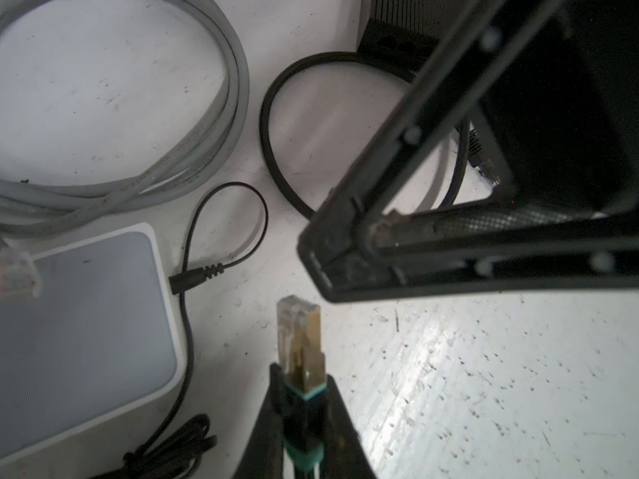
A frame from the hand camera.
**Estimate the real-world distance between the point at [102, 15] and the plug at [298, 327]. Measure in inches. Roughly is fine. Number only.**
9

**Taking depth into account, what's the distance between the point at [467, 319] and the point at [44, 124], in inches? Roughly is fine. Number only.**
11

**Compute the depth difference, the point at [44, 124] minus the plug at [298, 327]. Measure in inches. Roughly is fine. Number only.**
3

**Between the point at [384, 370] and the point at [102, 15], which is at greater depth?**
point at [102, 15]

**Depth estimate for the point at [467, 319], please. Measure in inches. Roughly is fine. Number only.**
6

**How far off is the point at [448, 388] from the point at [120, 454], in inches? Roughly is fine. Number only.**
6

